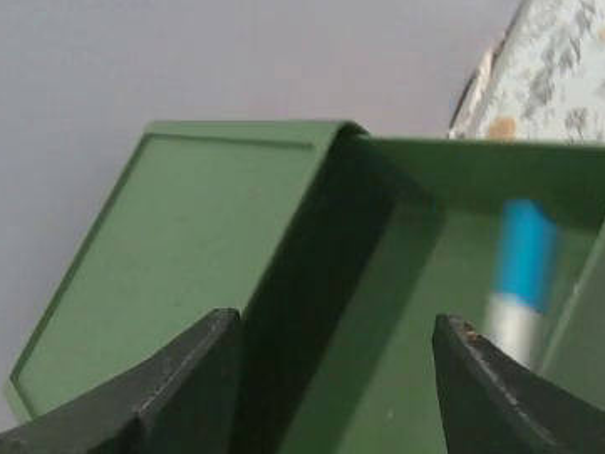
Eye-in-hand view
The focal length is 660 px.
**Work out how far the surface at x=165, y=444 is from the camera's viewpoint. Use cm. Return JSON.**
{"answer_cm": 8.6}

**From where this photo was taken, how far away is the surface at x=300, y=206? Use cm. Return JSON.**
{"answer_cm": 24.2}

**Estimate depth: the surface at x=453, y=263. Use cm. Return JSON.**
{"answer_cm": 26.3}

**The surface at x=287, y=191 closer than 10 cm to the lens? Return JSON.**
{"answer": false}

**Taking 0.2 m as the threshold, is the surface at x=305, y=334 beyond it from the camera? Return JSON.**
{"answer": true}

